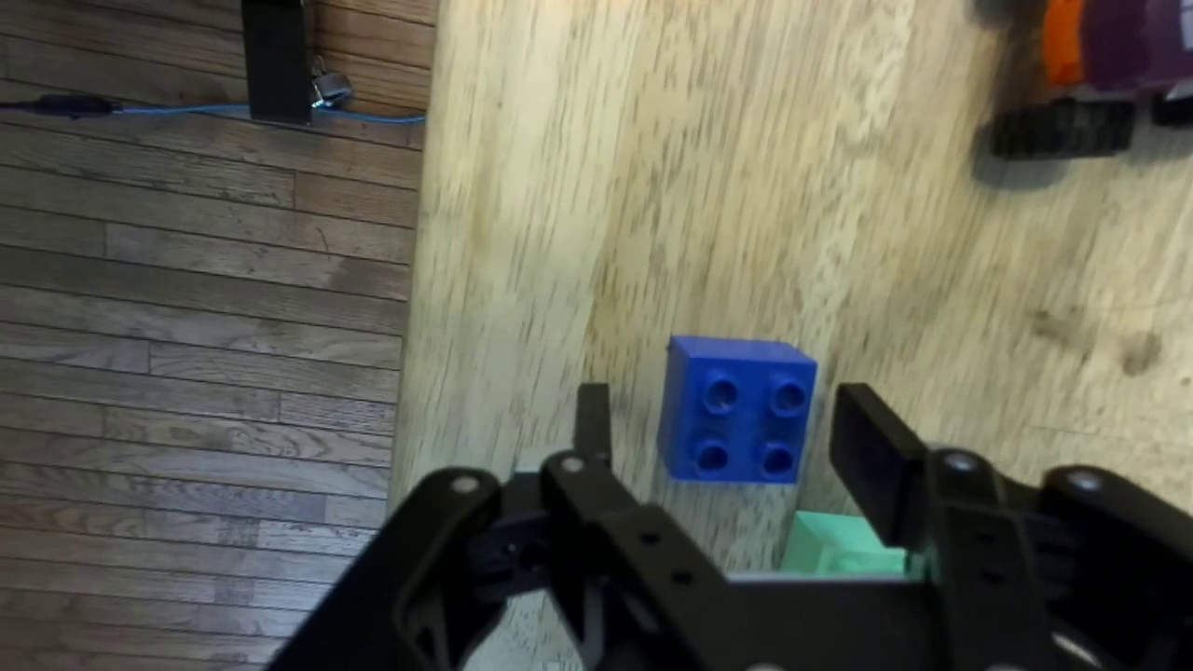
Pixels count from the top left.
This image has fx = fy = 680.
the blue lego block seen at <736, 409> camera distance = 6 inches.
